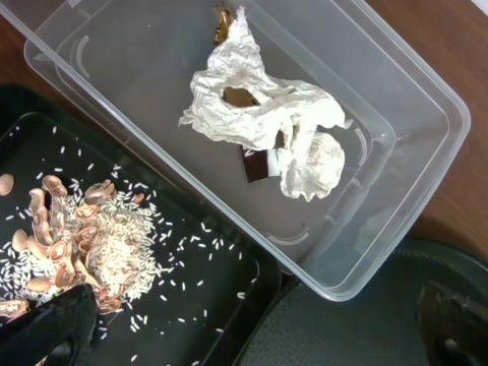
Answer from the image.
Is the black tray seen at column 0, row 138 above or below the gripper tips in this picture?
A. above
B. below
A. above

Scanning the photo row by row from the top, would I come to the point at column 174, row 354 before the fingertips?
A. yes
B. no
B. no

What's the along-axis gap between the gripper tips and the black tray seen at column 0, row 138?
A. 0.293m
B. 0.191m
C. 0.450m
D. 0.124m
B. 0.191m

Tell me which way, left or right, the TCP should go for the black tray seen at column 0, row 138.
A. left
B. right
A. left

